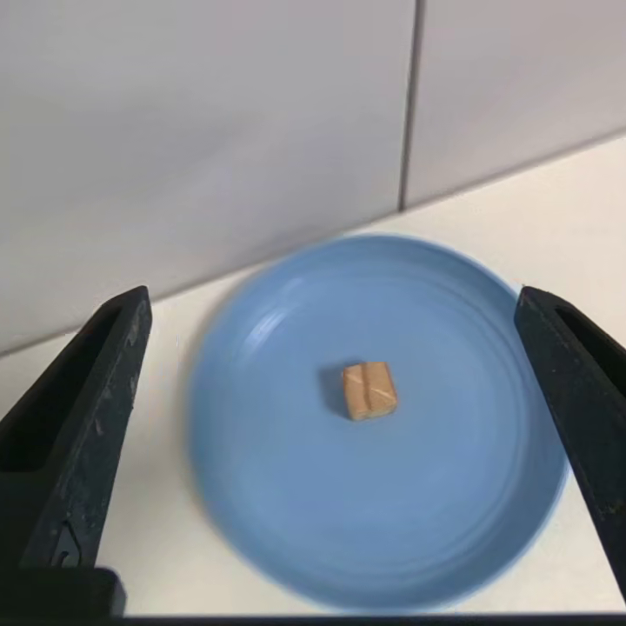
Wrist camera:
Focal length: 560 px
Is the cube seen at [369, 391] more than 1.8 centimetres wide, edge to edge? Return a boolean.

true

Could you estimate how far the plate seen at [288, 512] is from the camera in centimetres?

30.8 centimetres

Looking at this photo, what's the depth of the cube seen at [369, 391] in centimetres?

31.1 centimetres

